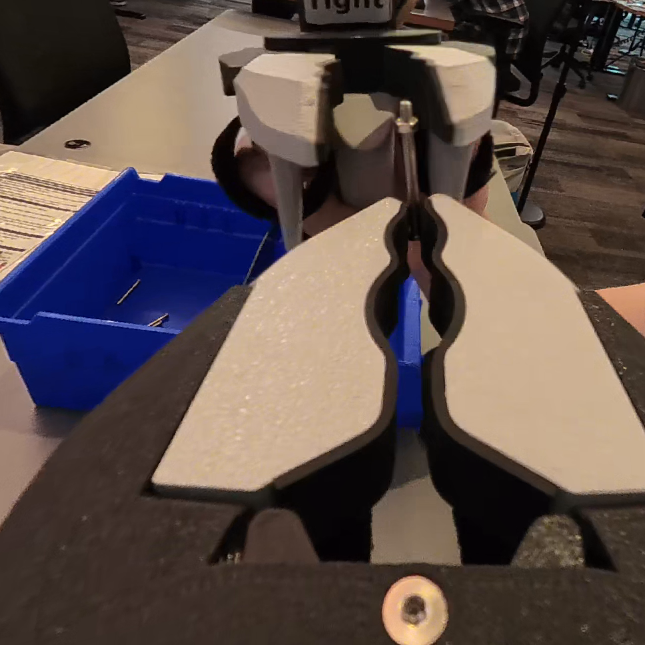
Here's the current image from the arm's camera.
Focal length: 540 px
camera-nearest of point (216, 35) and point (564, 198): point (216, 35)
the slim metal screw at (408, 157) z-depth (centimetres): 12.4
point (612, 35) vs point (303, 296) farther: point (612, 35)
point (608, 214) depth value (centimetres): 229.6
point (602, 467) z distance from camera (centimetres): 6.5
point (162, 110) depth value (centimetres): 96.7
